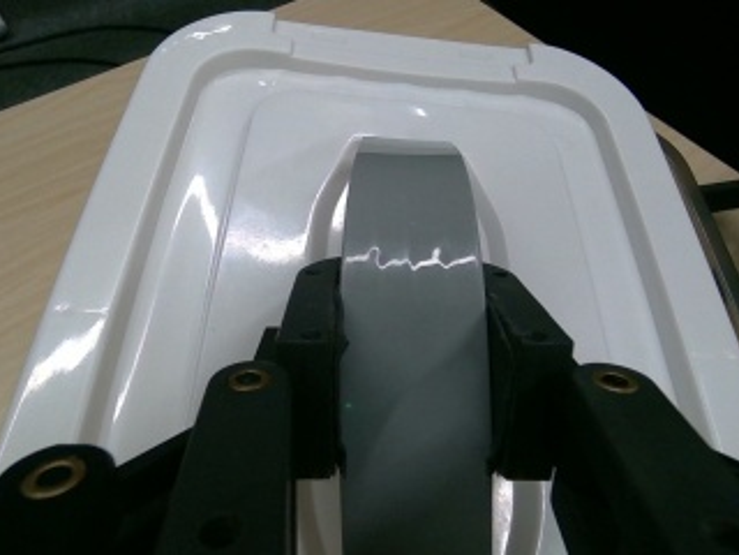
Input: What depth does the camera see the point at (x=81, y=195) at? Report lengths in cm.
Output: 36.6
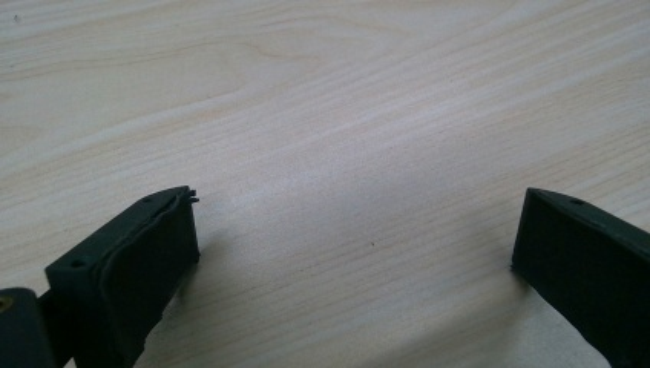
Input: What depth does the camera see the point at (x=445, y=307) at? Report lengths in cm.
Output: 9.5
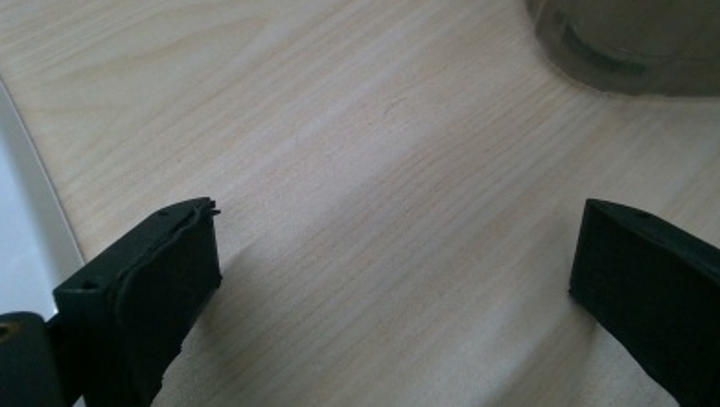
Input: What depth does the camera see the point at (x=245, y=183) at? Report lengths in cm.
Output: 11.5
